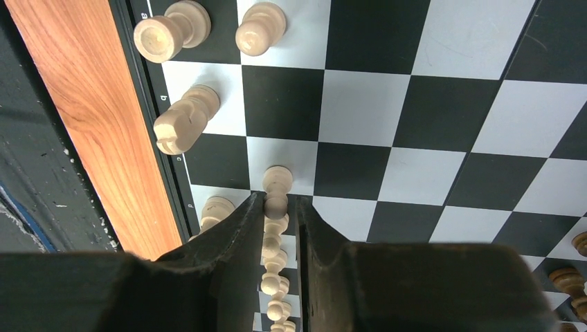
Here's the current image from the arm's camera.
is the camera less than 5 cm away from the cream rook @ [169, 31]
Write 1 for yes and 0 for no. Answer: 0
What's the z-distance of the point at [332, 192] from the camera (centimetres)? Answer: 16.4 cm
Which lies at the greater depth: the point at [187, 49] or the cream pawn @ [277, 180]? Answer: the cream pawn @ [277, 180]
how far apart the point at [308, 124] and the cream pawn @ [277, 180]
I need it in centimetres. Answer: 3.2 cm
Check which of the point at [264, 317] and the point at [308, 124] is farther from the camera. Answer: the point at [264, 317]
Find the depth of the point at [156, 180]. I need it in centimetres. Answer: 20.0 cm
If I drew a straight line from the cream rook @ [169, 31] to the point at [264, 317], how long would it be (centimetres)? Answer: 24.2 cm
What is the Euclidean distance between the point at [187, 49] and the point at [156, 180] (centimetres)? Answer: 10.7 cm
